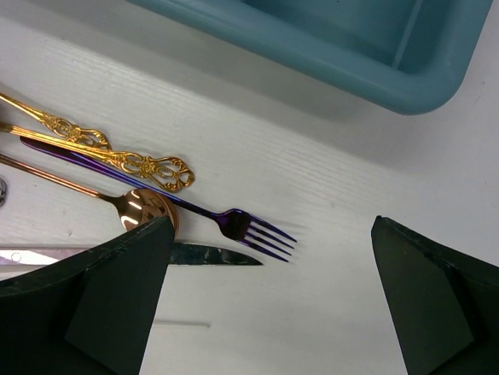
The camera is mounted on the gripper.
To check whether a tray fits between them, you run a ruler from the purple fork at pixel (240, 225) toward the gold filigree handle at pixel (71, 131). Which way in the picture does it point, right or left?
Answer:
left
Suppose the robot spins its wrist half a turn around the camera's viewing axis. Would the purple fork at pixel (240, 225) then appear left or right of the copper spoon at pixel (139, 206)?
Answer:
left
